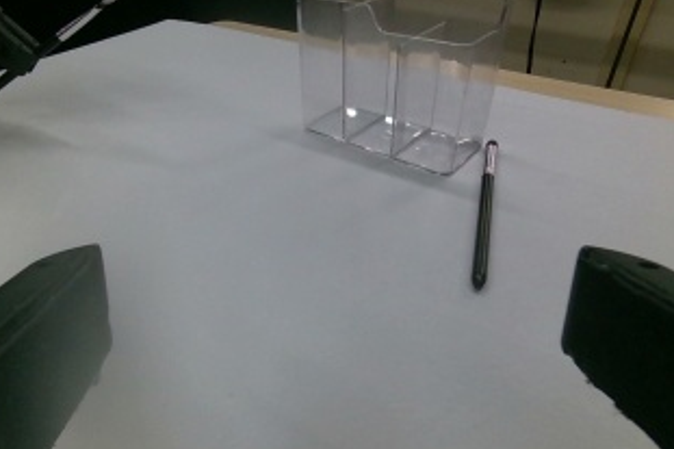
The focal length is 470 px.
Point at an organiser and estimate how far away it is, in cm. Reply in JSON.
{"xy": [399, 40], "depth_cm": 27.9}
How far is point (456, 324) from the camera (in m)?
0.214
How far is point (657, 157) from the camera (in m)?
0.315
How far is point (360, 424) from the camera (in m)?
0.179
